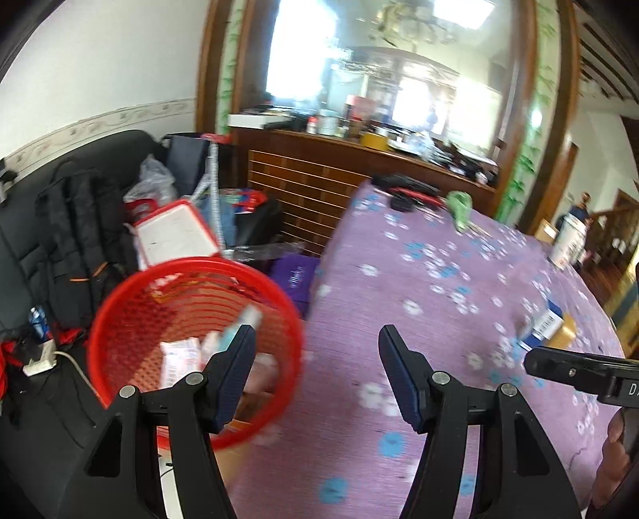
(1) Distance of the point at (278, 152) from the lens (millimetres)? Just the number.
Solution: 975
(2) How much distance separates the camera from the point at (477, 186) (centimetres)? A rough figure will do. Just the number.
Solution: 77
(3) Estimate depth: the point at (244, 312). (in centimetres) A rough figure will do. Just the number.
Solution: 26
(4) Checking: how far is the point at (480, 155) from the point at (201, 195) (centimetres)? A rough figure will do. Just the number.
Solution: 119
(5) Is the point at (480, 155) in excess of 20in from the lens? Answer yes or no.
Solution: Yes.
